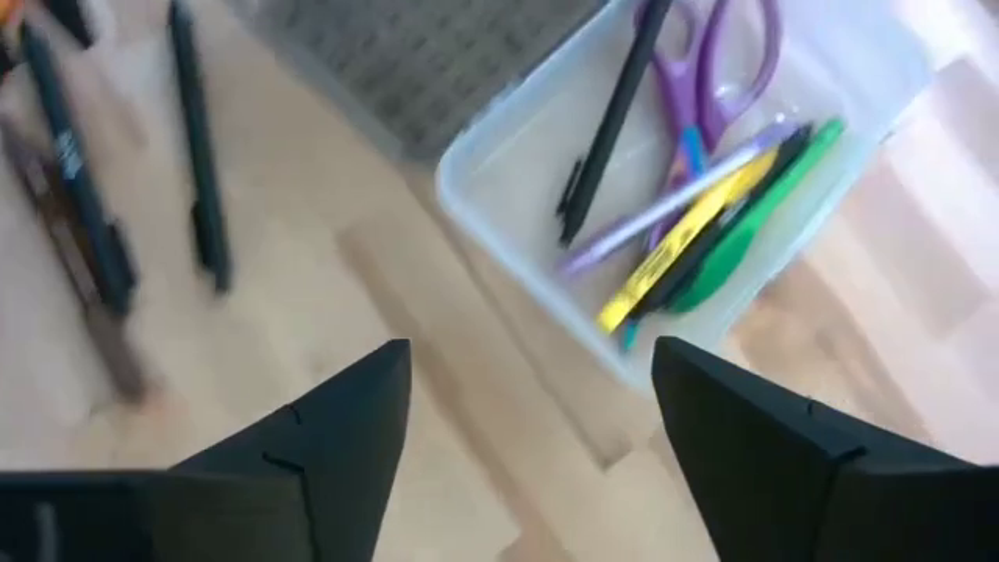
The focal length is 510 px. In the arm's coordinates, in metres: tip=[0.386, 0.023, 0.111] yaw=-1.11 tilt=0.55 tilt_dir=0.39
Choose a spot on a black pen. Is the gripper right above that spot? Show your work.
Black pen: at (612, 110)
Going straight down, the gripper lands at: (510, 374)
Gap right in the picture ≈ 0.046 m
Gap up in the picture ≈ 0.122 m
Picture right, in the arm's axes = (cos(yaw), sin(yaw)) = (cos(-1.11), sin(-1.11)) = (0.445, -0.896)
Picture up, in the arm's axes = (-sin(yaw), cos(yaw)) = (0.896, 0.445)
Move = gap right × picture right + gap up × picture up = 0.046 × (0.445, -0.896) + 0.122 × (0.896, 0.445) = (0.130, 0.013) m
Target = tip + move = (0.386, 0.023) + (0.130, 0.013) = (0.516, 0.036) m
Distance to move = √(0.130² + 0.013²) = 0.131 m
Lined up (within 0.02 m)? 0.131 ≥ 0.02, so no
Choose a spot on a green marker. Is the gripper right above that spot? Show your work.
Green marker: at (728, 261)
Going straight down, the gripper lands at: (510, 374)
Gap right in the picture ≈ 0.100 m
Gap up in the picture ≈ 0.052 m
Picture right, in the arm's axes = (cos(yaw), sin(yaw)) = (cos(-1.11), sin(-1.11)) = (0.445, -0.896)
Picture up, in the arm's axes = (-sin(yaw), cos(yaw)) = (0.896, 0.445)
Move = gap right × picture right + gap up × picture up = 0.100 × (0.445, -0.896) + 0.052 × (0.896, 0.445) = (0.091, -0.066) m
Target = tip + move = (0.386, 0.023) + (0.091, -0.066) = (0.477, -0.043) m
Distance to move = √(0.091² + (-0.066)²) = 0.112 m
Lined up (within 0.02 m)? 0.112 ≥ 0.02, so no
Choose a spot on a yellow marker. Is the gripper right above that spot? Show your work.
Yellow marker: at (687, 234)
Going straight down, the gripper lands at: (510, 374)
Gap right in the picture ≈ 0.079 m
Gap up in the picture ≈ 0.062 m
Picture right, in the arm's axes = (cos(yaw), sin(yaw)) = (cos(-1.11), sin(-1.11)) = (0.445, -0.896)
Picture up, in the arm's axes = (-sin(yaw), cos(yaw)) = (0.896, 0.445)
Move = gap right × picture right + gap up × picture up = 0.079 × (0.445, -0.896) + 0.062 × (0.896, 0.445) = (0.091, -0.043) m
Target = tip + move = (0.386, 0.023) + (0.091, -0.043) = (0.477, -0.020) m
Distance to move = √(0.091² + (-0.043)²) = 0.101 m
Lined up (within 0.02 m)? 0.101 ≥ 0.02, so no
